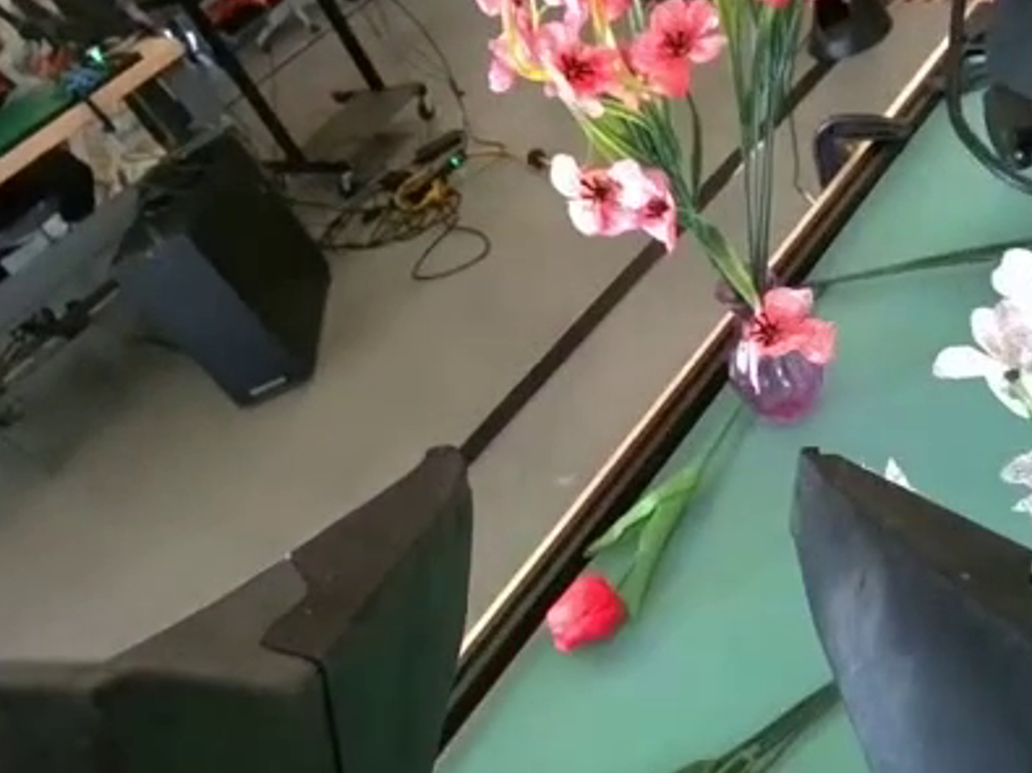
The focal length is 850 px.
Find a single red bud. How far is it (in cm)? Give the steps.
Position in the image: (591, 609)
Opposite edges: (547, 628), (618, 596)
Size in the image = √((618 − 547)² + (628 − 596)²) = 78 px
True size ≈ 4.6 cm
Distance = focal length × true size ÷ size in the image = 850 × 4.6 ÷ 78 = 50.1 cm
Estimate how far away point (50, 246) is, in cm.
247.1
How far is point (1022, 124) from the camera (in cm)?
46.5
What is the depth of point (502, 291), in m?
2.388
